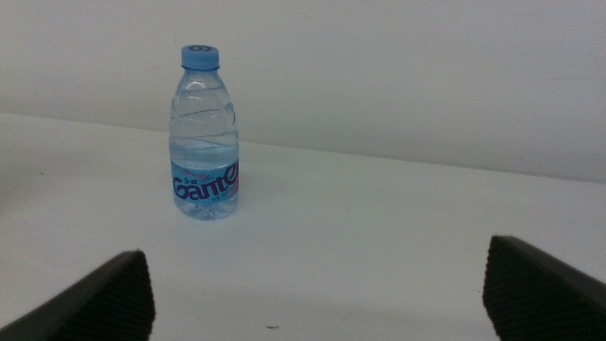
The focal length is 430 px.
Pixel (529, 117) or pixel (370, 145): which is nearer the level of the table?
Pixel (370, 145)
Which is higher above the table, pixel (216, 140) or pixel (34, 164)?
Pixel (216, 140)
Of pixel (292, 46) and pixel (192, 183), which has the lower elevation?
Pixel (192, 183)
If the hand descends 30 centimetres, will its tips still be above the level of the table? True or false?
False
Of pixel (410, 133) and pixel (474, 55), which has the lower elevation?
Pixel (410, 133)
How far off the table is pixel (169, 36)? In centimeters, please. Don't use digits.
Twelve centimetres
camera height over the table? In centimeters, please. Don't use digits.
Twenty-six centimetres
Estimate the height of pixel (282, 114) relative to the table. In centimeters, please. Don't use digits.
Three centimetres
